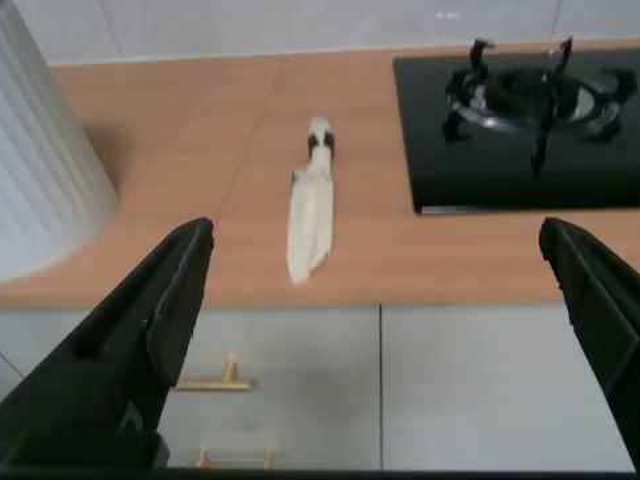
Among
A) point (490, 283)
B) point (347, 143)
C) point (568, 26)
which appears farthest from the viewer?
point (568, 26)

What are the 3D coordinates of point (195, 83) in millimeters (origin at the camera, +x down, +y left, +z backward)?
(-231, 183, -654)

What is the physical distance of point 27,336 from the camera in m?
0.476

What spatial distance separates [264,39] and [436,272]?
63.4 centimetres

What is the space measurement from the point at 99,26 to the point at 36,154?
57.8cm

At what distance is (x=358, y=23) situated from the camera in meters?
0.782

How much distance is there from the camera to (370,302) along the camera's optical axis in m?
0.361

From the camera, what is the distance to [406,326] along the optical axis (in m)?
0.390

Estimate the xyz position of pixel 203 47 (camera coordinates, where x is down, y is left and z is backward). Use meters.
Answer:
(-0.361, 0.218, -0.830)

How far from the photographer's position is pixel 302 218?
0.395 m

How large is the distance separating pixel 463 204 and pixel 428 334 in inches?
4.97

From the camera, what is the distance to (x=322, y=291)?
36.4 cm

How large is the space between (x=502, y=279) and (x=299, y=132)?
29.6cm

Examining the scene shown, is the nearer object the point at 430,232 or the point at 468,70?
the point at 430,232

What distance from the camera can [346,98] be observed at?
582mm

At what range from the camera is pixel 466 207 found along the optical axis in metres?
0.405

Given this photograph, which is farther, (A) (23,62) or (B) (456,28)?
(B) (456,28)

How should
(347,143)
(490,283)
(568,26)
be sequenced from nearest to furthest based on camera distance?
(490,283)
(347,143)
(568,26)

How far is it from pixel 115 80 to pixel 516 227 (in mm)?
622

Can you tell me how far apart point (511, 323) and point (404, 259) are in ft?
0.370

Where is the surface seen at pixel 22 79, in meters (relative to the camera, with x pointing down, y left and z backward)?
(-0.126, 0.232, -0.354)

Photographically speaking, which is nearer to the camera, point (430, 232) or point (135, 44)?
point (430, 232)

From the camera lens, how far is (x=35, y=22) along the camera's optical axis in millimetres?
827
